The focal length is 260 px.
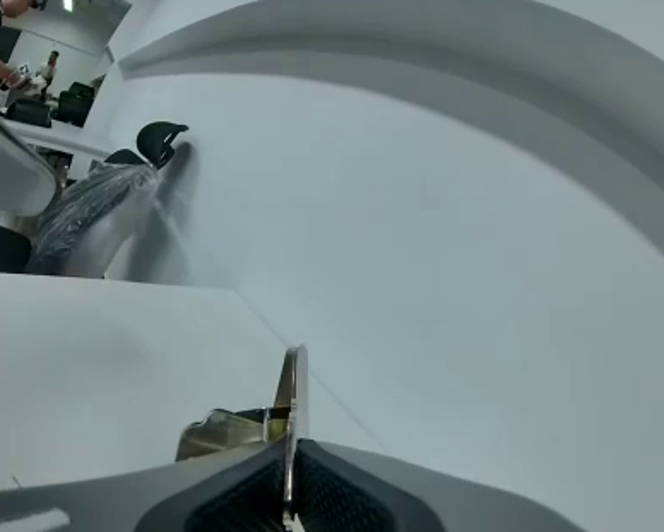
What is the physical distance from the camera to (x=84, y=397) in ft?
0.609

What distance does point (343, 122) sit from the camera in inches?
22.04

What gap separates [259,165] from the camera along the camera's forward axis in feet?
2.207

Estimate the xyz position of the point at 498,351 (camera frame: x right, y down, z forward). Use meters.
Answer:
(0.264, 0.123, 0.355)

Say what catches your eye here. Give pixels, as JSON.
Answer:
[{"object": "plate", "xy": [295, 387]}]

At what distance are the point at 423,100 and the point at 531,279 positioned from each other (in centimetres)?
38.5

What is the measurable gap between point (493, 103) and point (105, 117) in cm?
369.1

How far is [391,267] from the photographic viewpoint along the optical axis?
0.462m

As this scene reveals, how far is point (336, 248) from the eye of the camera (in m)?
0.521

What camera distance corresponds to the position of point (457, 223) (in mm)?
418

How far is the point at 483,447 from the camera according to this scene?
13.03 inches

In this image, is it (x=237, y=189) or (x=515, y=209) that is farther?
(x=237, y=189)

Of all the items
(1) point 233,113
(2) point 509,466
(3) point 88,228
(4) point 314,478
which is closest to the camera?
(4) point 314,478

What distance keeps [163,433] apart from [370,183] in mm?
523

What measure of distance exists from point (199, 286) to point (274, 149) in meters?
0.455

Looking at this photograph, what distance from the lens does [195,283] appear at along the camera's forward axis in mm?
749

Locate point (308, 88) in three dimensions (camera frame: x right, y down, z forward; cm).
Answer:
(-5.1, -46.8, 62.9)

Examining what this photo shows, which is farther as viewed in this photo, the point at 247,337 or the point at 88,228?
the point at 88,228
